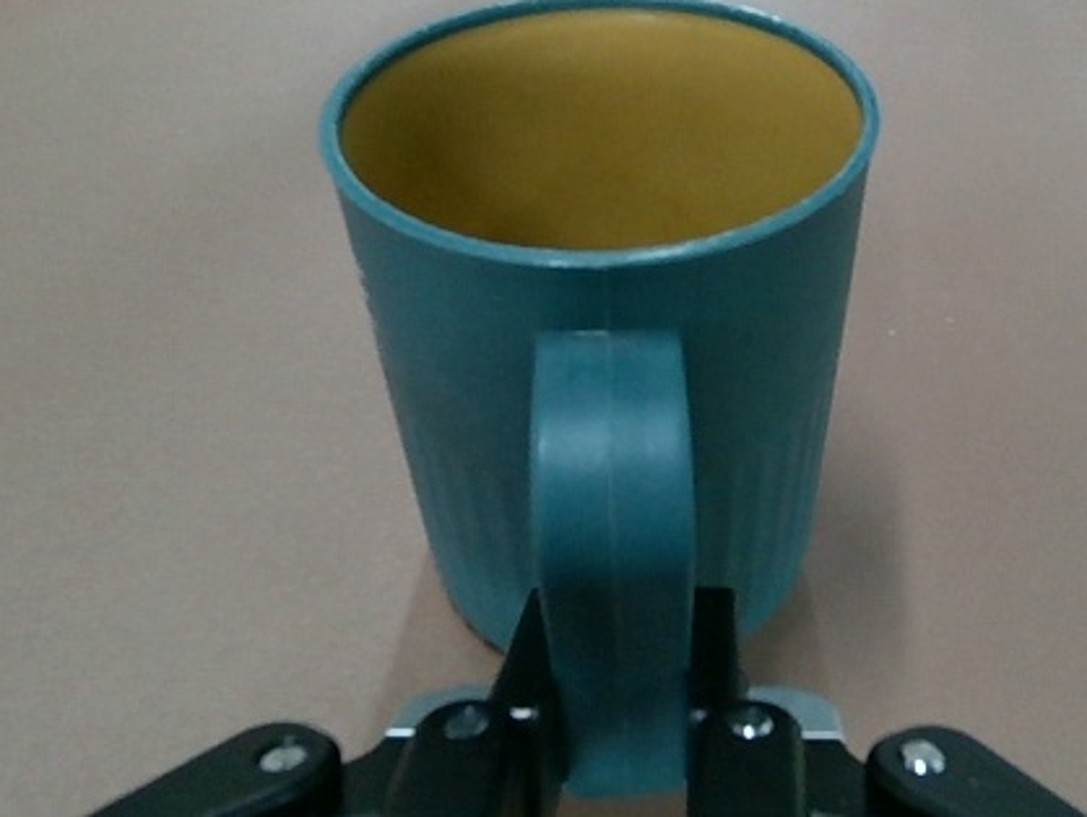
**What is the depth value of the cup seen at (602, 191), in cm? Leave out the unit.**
18.4

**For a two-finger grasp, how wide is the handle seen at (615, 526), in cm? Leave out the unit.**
1.7

